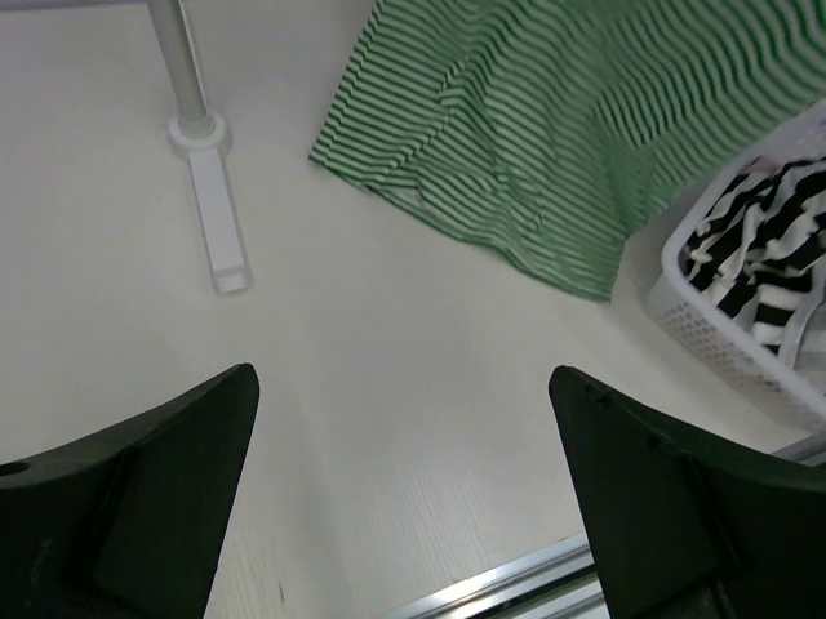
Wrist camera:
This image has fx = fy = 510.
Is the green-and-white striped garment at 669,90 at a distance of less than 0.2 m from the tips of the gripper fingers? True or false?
False.
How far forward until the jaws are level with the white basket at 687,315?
0.227 m.
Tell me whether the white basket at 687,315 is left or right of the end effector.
Right.
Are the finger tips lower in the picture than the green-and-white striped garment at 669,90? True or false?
True.
